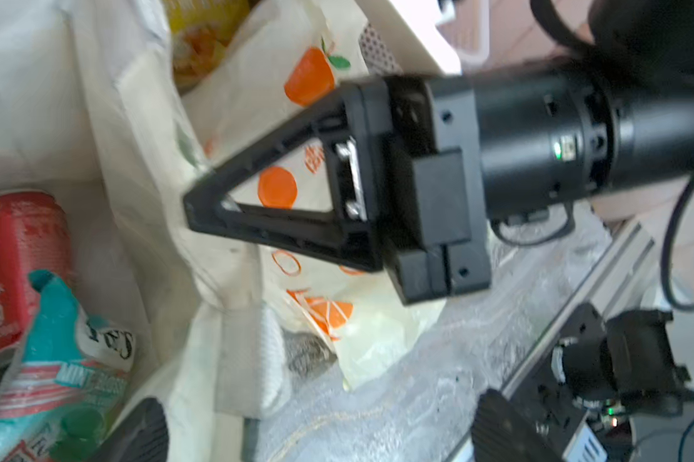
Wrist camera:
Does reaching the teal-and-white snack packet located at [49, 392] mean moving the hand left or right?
From what I can see, left.

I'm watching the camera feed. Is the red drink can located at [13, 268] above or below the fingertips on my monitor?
The red drink can located at [13, 268] appears above the fingertips in the picture.

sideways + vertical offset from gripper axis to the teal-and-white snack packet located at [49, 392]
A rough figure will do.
It's 14 centimetres left and 11 centimetres down.

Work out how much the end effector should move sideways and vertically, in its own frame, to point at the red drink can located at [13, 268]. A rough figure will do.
Move 21 centimetres left and 10 centimetres down.

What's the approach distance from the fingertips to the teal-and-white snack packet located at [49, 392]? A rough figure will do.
10 centimetres more.

